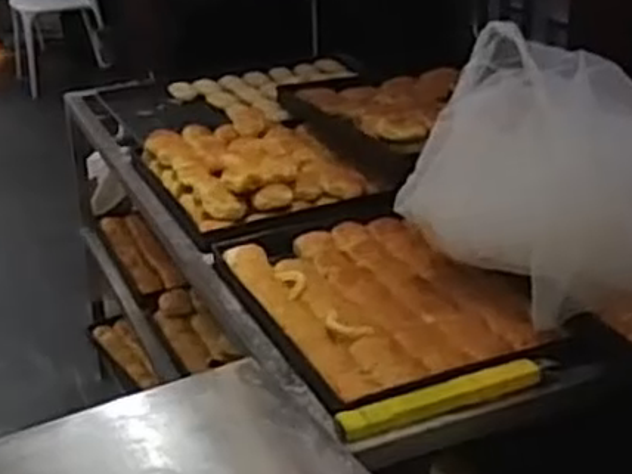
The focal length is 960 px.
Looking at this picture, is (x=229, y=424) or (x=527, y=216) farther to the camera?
(x=527, y=216)

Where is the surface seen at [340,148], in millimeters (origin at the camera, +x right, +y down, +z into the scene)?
(43, -162, 1745)

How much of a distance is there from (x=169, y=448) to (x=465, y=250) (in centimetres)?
45.2

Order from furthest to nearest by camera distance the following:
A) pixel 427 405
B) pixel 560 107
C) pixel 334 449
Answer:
pixel 560 107, pixel 427 405, pixel 334 449

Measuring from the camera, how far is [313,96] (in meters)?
1.833

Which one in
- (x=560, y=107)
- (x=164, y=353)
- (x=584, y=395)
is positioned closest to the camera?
(x=560, y=107)

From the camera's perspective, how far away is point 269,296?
120.6 centimetres

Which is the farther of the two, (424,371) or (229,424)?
(424,371)

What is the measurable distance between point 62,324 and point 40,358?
143 millimetres

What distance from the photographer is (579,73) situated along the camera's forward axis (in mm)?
1183

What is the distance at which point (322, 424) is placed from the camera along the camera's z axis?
98.3 centimetres

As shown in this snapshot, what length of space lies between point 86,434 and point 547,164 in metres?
0.573

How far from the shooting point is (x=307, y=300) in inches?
47.18

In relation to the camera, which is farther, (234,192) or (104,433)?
(234,192)

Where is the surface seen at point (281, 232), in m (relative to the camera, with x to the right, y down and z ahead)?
(-0.052, -0.007, 1.401)

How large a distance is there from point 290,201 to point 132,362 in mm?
841

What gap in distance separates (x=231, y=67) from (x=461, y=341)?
1.518 meters

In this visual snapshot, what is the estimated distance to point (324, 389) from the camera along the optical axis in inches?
40.92

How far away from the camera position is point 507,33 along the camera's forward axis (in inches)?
48.51

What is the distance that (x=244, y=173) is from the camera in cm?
144.3

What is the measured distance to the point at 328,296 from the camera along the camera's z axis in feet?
3.970

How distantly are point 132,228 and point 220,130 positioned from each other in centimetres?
53.5

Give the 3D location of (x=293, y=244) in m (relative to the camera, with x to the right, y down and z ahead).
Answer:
(-0.034, 0.010, 1.374)
